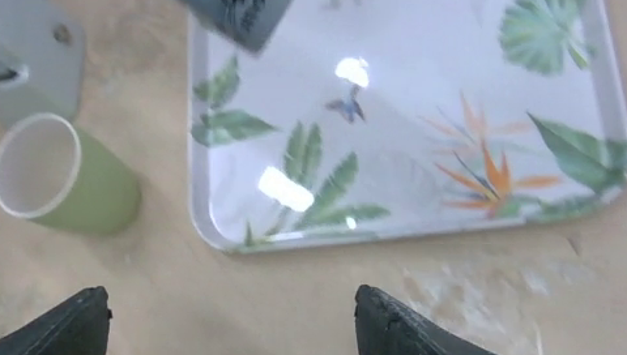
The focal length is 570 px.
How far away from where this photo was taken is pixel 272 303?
424 mm

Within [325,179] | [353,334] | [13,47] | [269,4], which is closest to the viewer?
[269,4]

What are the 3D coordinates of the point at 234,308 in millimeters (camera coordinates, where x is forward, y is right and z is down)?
(429, -61, 102)

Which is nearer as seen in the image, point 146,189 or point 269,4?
point 269,4

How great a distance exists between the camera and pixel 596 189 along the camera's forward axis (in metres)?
0.392

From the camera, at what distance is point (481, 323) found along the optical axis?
1.264ft

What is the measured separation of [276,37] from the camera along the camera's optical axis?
49.1cm

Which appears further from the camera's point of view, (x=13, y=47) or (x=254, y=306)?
(x=13, y=47)

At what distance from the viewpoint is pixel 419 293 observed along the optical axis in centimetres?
40.1

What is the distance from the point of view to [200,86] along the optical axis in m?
0.491

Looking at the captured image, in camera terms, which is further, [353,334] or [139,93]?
[139,93]

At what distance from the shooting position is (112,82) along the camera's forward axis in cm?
53.3

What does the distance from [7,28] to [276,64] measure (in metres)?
0.234

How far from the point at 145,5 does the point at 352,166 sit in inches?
10.81

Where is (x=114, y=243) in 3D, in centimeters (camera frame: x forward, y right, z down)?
(47.5, -17.4, 5.7)

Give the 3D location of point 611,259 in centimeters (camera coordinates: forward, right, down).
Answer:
(38.0, 18.5, 5.2)

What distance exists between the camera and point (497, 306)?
0.386 metres

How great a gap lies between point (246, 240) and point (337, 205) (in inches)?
3.00

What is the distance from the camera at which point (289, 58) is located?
1.577ft

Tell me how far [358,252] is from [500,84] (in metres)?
0.156

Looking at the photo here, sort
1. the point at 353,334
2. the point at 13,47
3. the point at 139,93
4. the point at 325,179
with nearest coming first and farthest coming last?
the point at 353,334, the point at 325,179, the point at 13,47, the point at 139,93

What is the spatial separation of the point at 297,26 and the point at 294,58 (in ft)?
0.094

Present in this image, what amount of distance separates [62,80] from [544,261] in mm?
434
